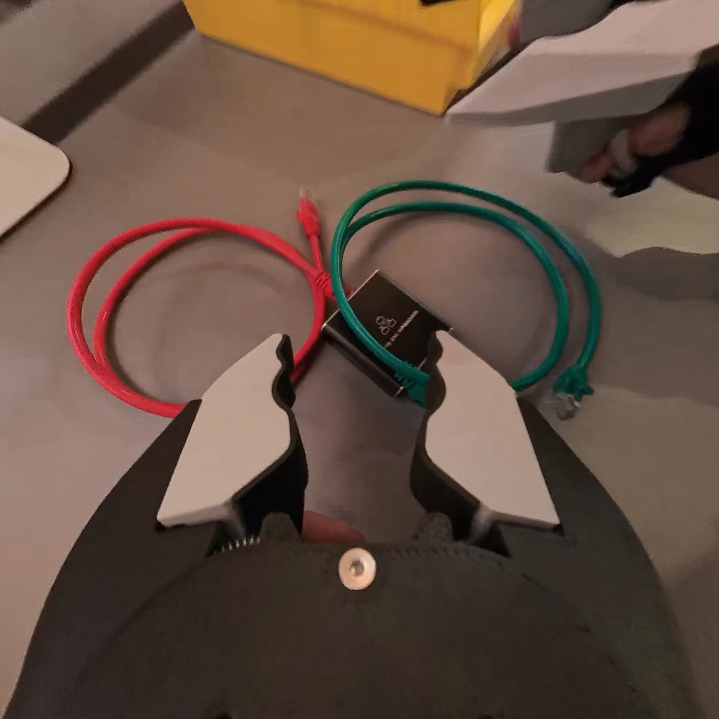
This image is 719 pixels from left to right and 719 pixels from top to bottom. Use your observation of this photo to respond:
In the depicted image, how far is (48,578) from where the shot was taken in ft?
0.517

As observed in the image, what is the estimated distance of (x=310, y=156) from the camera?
0.806 feet

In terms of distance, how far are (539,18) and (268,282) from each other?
18.3 cm

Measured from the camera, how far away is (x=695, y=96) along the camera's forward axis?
90 millimetres

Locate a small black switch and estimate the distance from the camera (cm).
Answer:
(385,322), 17.2 cm

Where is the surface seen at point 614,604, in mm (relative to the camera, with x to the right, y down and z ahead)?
(41, 39, 48)

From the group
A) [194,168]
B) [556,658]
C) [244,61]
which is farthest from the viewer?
[244,61]

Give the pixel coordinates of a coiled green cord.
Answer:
(506, 218)

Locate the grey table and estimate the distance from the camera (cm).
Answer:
[194,136], 25.6 cm

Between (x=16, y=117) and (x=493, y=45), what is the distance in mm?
407

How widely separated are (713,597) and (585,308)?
160 mm

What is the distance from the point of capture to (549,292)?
0.202 meters

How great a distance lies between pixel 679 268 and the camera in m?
0.205

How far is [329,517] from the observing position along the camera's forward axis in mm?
163

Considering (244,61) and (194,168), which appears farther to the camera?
(244,61)

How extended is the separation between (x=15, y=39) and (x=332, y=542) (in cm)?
55.4

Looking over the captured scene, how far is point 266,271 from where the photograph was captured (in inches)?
8.37

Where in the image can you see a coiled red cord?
(187, 311)

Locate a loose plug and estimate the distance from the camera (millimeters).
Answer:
(309, 214), 210 millimeters

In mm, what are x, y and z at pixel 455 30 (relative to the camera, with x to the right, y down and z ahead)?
(63, -218, 200)

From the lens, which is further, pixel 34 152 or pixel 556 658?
pixel 34 152

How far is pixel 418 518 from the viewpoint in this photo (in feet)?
0.531
